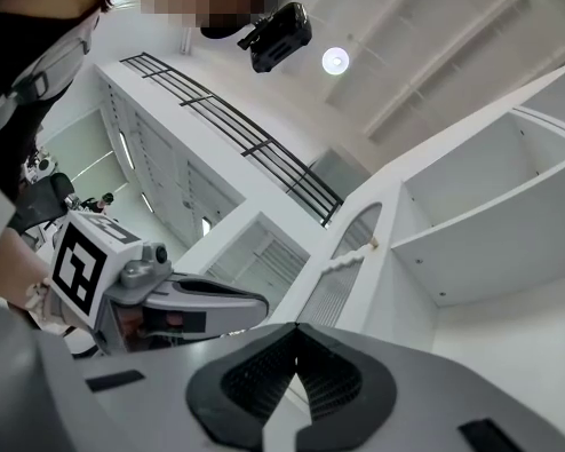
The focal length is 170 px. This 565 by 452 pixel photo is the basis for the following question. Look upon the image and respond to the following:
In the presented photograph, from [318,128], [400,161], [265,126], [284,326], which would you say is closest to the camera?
[284,326]

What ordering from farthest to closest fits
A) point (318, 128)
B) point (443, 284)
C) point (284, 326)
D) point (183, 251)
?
1. point (183, 251)
2. point (318, 128)
3. point (443, 284)
4. point (284, 326)

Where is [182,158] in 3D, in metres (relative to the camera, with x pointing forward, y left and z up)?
(2.470, 1.558, 1.055)

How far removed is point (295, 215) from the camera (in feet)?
6.743

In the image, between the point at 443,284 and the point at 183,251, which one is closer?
the point at 443,284

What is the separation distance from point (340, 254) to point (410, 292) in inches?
9.49

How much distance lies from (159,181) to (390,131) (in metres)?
5.323

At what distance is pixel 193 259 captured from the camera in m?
1.445

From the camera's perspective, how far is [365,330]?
0.214 metres

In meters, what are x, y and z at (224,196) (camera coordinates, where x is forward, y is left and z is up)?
(2.613, 0.885, 0.459)

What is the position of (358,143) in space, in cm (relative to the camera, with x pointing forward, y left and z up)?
(346.0, -164.8, 187.1)

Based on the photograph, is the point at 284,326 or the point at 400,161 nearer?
the point at 284,326

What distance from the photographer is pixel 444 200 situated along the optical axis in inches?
16.56

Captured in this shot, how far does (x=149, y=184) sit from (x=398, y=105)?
6361mm

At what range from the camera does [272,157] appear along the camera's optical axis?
8.638ft

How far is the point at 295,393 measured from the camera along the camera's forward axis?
21.6cm

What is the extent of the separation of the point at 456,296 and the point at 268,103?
13.449ft

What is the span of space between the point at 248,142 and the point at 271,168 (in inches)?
21.23

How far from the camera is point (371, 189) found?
1688 millimetres

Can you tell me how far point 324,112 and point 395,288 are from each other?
13.709 feet

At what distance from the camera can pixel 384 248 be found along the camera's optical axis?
31.3cm

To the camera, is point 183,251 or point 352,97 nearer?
point 352,97

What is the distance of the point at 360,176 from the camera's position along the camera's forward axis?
10.801 ft
